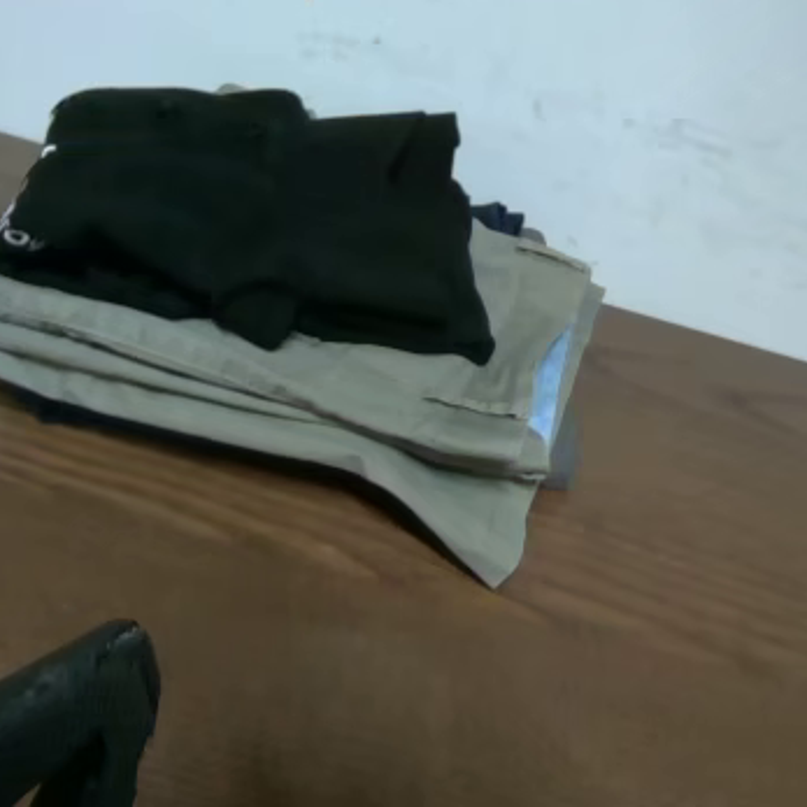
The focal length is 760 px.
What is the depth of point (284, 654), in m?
0.272
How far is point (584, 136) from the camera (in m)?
0.538
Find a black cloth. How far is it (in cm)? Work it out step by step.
Position in the image: (222, 210)
Edge pixels: (16, 200), (468, 234)
Apparent span = sqrt((468 - 16)^2 + (234 - 200)^2) = 453 px
True span: about 20.1 cm
Depth = focal length * true span / apparent span = 760 * 20.1 / 453 = 33.7 cm
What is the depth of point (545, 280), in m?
0.455
